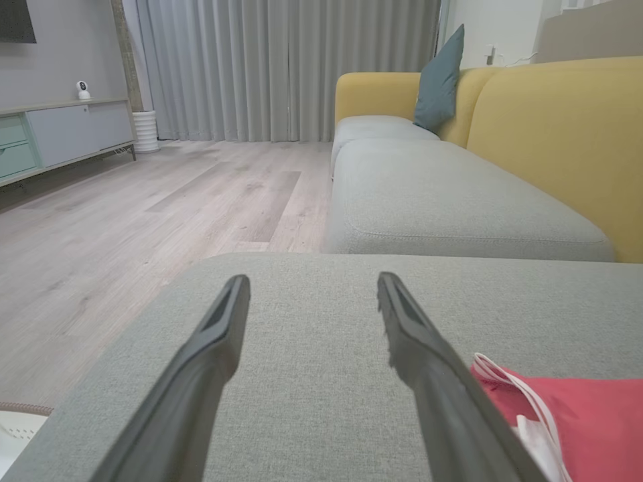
I'd like the distance from the camera to the spot at x=346, y=39. In meters, please. Tell me briefly.

Close to 3.35 metres.

So which is further, the spot at x=235, y=451 or the spot at x=297, y=45? Tell me briefly.

the spot at x=297, y=45

What's the spatial distance between the spot at x=32, y=164 and the spot at x=365, y=150? In meters, please. Tell me briefly.

About 1.93 metres.

I need to know which of the spot at x=32, y=164 and the spot at x=365, y=150 is farther from the camera. Answer in a sentence.

The spot at x=32, y=164 is farther.

